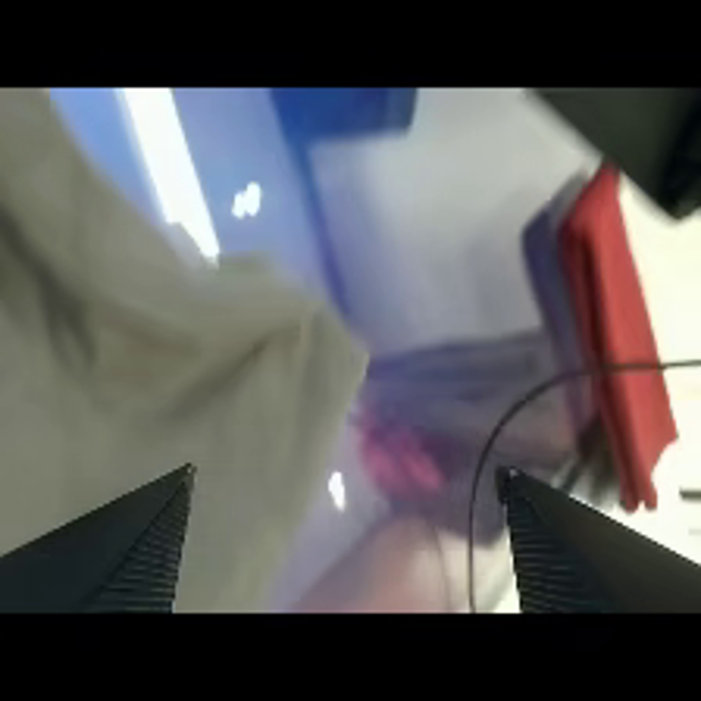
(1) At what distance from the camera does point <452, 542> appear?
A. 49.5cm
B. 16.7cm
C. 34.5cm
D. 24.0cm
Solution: A. 49.5cm
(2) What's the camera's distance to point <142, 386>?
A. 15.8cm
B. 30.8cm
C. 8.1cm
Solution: B. 30.8cm
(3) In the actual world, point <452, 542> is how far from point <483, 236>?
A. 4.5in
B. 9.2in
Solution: B. 9.2in
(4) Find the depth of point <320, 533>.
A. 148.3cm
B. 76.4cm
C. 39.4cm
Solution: C. 39.4cm
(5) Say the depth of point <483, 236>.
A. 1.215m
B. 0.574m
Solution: B. 0.574m
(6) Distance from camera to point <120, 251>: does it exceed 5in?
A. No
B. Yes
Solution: B. Yes
